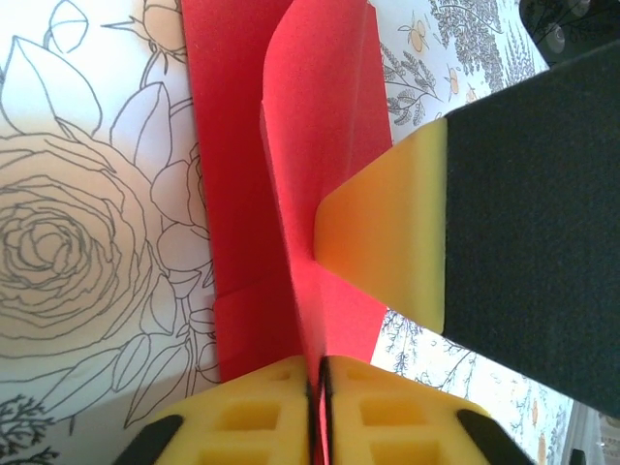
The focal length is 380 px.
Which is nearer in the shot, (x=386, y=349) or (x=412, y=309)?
(x=412, y=309)

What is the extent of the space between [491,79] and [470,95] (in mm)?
61

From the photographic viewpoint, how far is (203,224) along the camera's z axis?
0.088m

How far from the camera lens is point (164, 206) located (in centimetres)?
8.0

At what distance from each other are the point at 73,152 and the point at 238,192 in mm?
36

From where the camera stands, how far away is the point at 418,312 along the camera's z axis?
0.064m

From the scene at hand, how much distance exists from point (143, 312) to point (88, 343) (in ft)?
0.036

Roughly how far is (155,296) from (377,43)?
12.9cm

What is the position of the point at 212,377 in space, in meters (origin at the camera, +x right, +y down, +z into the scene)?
(-0.023, 0.033, 0.086)

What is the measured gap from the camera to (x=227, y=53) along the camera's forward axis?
0.306 ft

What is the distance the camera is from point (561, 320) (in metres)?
0.051

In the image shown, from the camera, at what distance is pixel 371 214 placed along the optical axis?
0.239 ft

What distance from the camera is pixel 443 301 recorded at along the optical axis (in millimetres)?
63

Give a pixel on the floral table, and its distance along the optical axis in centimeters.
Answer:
(77, 242), 6.8 centimeters

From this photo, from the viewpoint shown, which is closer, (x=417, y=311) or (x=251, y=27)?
(x=417, y=311)

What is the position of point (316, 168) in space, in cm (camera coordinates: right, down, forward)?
(0.1, -1.8, 10.3)

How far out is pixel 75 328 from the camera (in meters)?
0.066

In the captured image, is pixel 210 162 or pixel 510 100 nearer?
pixel 510 100
